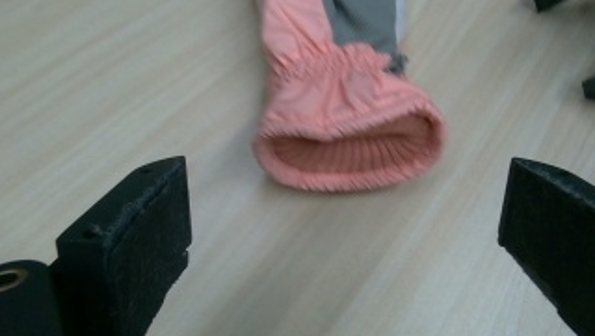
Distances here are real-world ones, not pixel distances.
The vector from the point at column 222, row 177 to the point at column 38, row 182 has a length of 9.5 cm.
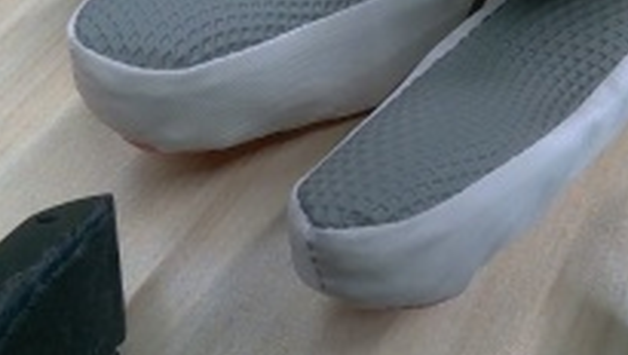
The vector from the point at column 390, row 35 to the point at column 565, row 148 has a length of 3.4 cm.
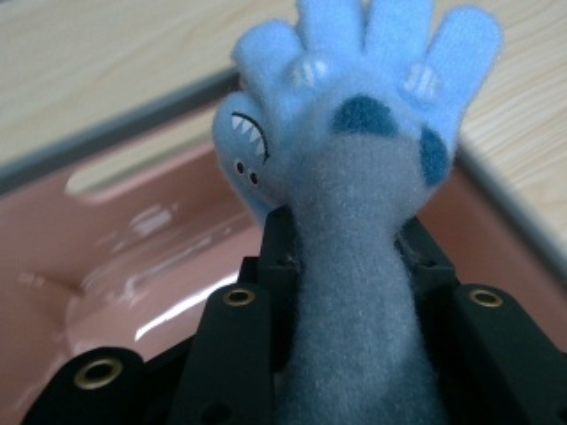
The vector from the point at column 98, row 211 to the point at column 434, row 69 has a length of 15.3 cm.
